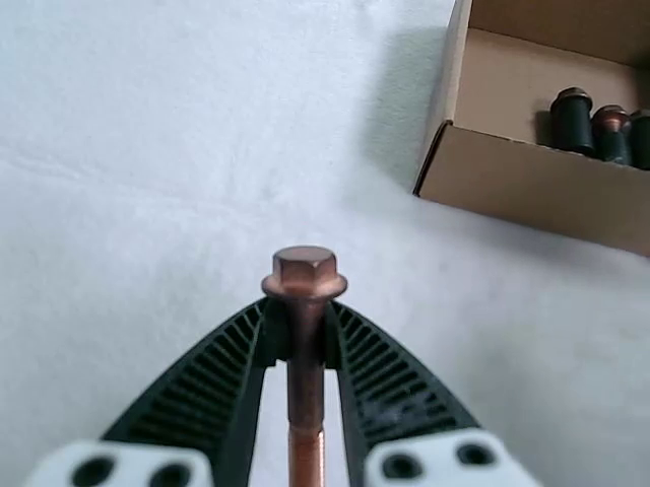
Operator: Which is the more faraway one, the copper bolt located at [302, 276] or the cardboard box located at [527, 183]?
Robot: The cardboard box
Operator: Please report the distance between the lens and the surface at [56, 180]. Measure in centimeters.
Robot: Approximately 22.6 cm
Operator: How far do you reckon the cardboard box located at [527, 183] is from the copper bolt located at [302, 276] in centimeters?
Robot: Approximately 14.2 cm
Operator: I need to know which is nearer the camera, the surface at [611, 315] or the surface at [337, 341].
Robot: The surface at [337, 341]
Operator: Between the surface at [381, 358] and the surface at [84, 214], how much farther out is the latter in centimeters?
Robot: Approximately 11.3 cm
